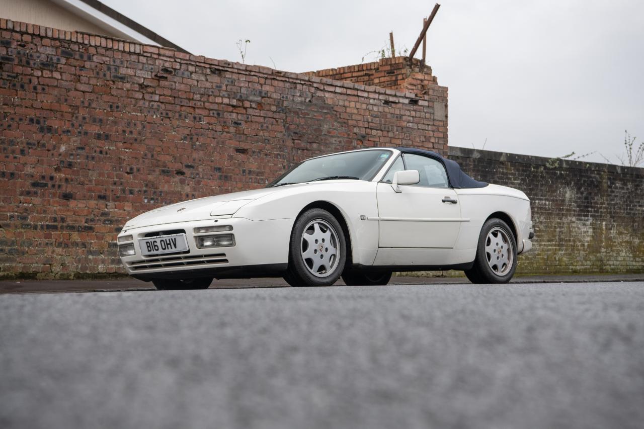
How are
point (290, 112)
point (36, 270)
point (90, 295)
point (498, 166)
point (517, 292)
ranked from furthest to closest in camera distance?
point (498, 166) > point (290, 112) > point (36, 270) > point (517, 292) > point (90, 295)

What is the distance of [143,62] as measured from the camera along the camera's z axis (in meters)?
10.7

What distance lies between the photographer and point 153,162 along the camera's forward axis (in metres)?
10.6

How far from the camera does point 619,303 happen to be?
2408mm

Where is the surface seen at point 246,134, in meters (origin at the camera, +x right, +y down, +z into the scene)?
(-1.22, -1.30, 11.52)

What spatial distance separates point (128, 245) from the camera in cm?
640

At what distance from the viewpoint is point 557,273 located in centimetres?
1633

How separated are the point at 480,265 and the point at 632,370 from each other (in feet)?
20.5

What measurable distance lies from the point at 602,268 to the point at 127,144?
1209 centimetres

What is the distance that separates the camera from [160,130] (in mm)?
10727

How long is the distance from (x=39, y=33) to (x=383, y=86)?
21.9ft

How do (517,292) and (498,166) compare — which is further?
(498,166)

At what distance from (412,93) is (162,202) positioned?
5.47 meters

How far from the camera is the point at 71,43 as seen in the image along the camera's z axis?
10117mm

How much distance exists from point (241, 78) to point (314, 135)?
5.38ft

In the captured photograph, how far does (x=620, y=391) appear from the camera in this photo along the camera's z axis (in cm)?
122

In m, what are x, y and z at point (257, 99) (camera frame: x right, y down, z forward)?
(-1.05, -1.88, 11.66)

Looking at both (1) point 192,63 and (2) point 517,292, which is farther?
(1) point 192,63

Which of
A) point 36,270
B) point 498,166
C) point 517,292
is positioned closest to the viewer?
point 517,292

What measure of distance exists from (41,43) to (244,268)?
608 centimetres

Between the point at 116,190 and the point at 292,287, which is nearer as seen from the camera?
the point at 292,287

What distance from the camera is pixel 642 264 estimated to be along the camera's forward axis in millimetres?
18188

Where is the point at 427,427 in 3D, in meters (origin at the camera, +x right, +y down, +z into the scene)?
(0.15, 0.31, 1.02)
